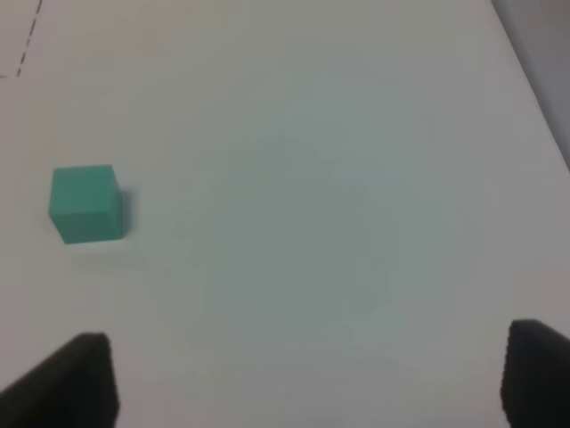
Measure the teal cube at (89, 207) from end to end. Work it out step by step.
Physical size ~ 5.6 cm
Endpoints: (86, 166), (92, 241)
Apparent size = sqrt((92 - 86)**2 + (241 - 166)**2) = 75 px
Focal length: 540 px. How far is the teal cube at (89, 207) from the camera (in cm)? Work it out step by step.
Depth = focal length * physical size / apparent size = 540 * 5.6 / 75 = 40.3 cm
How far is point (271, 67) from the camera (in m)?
0.528
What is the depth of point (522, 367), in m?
0.110
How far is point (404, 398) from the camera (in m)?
0.353
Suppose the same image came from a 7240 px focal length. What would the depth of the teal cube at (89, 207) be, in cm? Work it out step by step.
Depth = focal length * physical size / apparent size = 7240 * 5.6 / 75 = 540.6 cm
